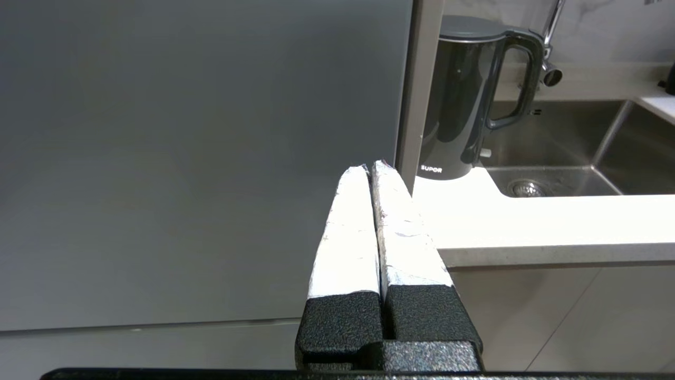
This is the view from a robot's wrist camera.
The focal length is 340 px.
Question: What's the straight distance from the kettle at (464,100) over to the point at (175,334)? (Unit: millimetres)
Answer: 490

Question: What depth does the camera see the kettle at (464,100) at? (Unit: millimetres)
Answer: 466

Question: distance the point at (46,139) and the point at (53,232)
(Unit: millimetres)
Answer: 106

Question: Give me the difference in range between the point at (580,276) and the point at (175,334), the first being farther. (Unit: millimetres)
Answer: 84

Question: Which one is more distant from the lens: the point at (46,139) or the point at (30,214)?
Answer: point at (30,214)

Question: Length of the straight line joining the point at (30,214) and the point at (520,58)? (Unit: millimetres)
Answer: 973

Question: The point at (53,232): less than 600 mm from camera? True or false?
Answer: true

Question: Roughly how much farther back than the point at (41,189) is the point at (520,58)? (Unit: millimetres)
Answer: 547

